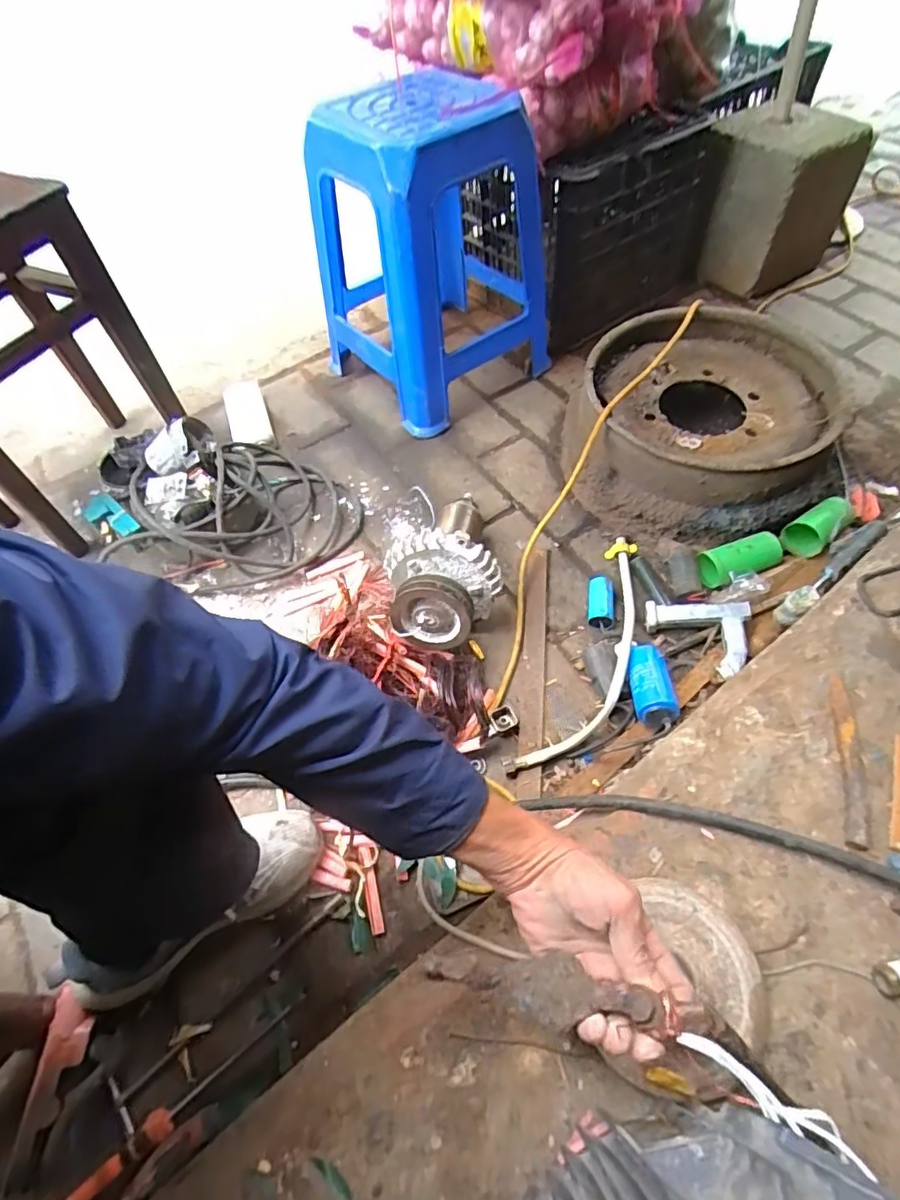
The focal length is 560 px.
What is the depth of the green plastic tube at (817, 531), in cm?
84.5
